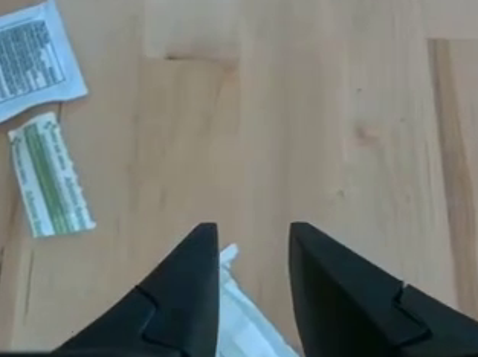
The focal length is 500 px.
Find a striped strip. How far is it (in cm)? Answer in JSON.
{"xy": [51, 179], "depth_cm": 20.7}
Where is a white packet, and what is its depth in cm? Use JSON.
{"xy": [248, 340], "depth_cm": 19.2}
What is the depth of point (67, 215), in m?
0.202
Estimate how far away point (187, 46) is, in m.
0.225
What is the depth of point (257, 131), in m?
0.215
